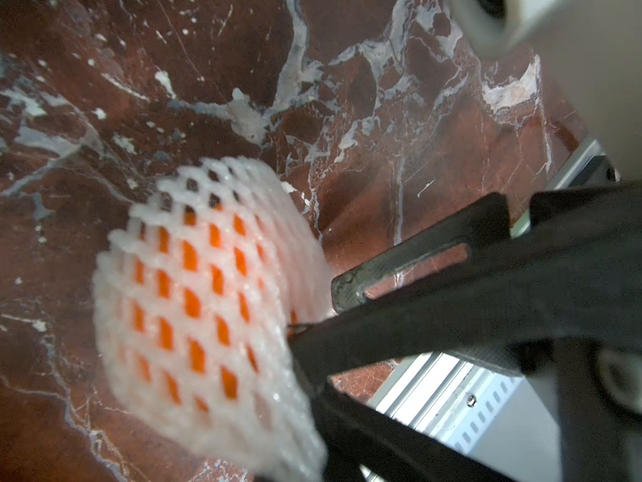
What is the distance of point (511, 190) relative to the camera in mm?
216

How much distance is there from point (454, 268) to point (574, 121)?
0.279m

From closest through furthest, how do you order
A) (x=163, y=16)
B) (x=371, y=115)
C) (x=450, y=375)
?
(x=163, y=16)
(x=371, y=115)
(x=450, y=375)

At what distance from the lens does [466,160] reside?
19.0cm

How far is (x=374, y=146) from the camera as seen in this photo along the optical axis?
0.157 metres

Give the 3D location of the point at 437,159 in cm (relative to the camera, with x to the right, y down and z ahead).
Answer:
(7.6, -5.0, 17.9)

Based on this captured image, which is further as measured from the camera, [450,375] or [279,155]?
[450,375]

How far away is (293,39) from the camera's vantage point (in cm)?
12.8

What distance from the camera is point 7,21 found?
0.286 feet

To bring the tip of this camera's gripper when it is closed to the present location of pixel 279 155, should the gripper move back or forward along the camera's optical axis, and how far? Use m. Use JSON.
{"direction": "forward", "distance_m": 0.039}

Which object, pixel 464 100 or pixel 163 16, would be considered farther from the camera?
pixel 464 100

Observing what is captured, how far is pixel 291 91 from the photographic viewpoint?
0.132 m

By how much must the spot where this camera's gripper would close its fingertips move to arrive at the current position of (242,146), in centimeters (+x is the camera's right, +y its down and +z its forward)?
(-3.4, -9.2, 3.1)

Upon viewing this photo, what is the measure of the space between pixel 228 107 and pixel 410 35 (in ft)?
0.365

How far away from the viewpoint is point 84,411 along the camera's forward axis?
0.386ft

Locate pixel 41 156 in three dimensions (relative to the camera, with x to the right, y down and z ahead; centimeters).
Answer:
(-10.5, -3.0, 9.7)

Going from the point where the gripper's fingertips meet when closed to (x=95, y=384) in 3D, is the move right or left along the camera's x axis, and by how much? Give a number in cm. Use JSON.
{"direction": "left", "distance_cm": 9.8}

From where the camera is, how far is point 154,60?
0.106 m

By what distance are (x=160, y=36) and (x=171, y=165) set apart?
1.86 inches

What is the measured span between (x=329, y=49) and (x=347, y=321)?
130 mm

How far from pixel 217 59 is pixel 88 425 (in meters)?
0.165

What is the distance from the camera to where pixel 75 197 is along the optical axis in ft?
0.339

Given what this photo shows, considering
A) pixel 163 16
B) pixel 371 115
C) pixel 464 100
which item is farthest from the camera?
pixel 464 100

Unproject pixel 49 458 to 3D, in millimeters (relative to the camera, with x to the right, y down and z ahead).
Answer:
(-121, 90, 115)

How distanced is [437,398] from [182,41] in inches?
10.73

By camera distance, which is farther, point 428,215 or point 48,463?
point 428,215

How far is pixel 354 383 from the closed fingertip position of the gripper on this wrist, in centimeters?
10.0
